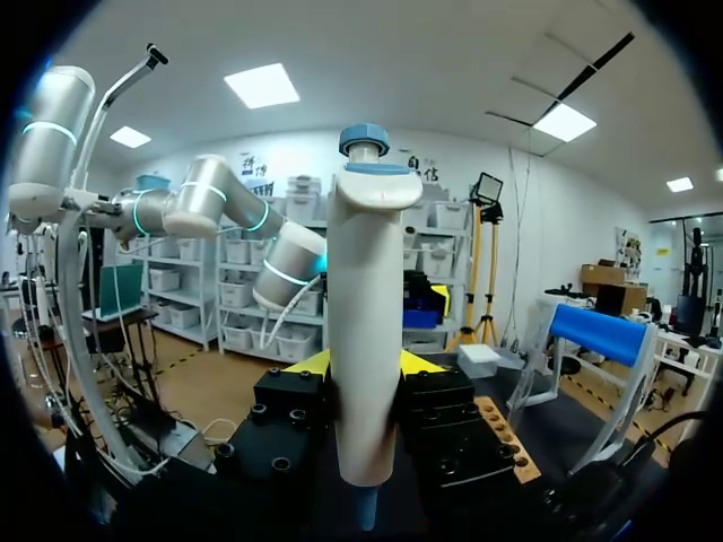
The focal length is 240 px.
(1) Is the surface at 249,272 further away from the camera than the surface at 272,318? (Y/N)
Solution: Y
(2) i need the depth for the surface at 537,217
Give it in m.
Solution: Approx. 2.39 m
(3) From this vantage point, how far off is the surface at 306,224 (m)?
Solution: Approx. 2.00 m
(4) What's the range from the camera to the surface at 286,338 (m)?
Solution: Approx. 1.99 m
